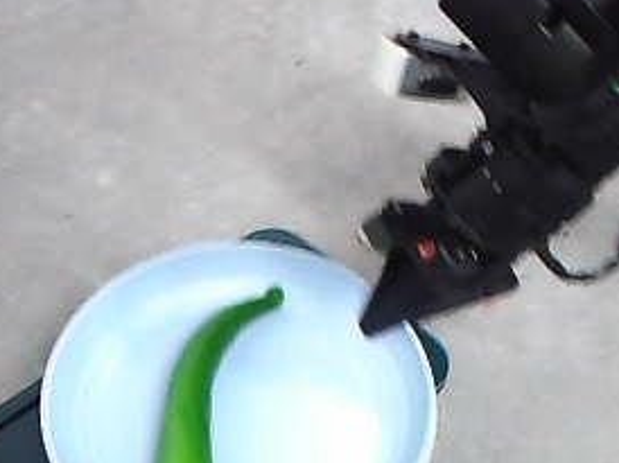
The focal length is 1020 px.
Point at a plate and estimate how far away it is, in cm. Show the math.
Position in the image: (324, 409)
Opposite edges: (41, 411), (434, 411)
Size in the image = 434 - 41 = 393 px
Real size: about 19.4 cm
Distance from the camera = focal length * real size / size in the image = 1020 * 19.4 / 393 = 50.4 cm
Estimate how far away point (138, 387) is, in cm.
52.9
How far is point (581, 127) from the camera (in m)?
0.419
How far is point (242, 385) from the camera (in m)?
0.547
